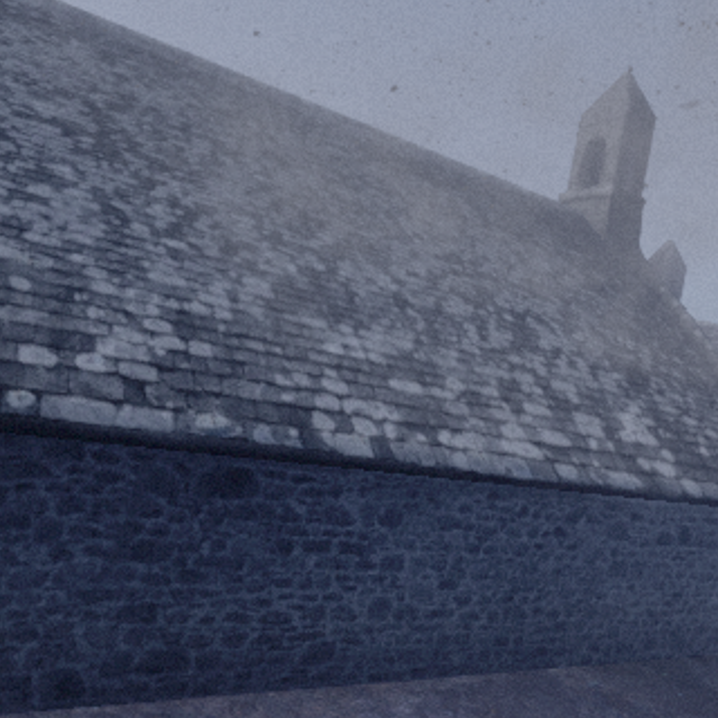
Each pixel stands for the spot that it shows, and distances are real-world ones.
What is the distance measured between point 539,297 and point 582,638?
6.36m

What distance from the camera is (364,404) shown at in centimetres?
932

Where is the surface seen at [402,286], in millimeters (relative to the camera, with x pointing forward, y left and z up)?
(11794, -746, 1199)

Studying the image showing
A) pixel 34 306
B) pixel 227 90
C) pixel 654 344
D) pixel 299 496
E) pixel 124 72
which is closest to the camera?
pixel 34 306

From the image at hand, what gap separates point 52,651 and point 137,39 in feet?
34.7

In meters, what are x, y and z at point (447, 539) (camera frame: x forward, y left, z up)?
(9.61, -1.21, -2.43)

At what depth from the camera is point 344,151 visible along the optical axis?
47.4 feet

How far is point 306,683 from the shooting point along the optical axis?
8.74 metres

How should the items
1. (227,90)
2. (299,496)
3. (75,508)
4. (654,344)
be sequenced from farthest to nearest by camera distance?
(654,344) → (227,90) → (299,496) → (75,508)

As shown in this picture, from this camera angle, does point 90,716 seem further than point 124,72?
No

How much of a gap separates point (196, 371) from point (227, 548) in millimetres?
2020

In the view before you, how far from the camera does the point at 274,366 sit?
898 cm

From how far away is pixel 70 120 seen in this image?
10533 millimetres

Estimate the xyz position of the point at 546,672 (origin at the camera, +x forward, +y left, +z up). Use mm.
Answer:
(10615, -2820, -4677)

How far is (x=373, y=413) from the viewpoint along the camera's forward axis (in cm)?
929

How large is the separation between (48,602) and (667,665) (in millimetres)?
9857

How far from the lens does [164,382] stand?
7.95 meters

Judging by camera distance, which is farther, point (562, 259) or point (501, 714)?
point (562, 259)

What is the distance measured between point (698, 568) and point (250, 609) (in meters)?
8.41

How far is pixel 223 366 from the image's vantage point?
853 centimetres

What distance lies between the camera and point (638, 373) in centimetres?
1404

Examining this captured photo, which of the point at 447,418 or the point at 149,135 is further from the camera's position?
the point at 149,135

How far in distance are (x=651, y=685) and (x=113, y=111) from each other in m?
12.1
